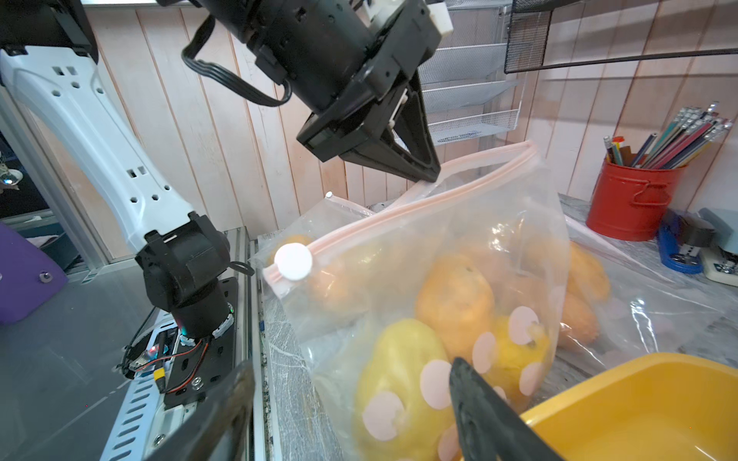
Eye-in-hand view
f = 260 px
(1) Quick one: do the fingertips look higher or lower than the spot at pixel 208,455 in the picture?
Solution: Higher.
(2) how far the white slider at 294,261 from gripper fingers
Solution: Around 5.5cm.
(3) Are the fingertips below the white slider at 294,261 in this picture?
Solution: Yes.
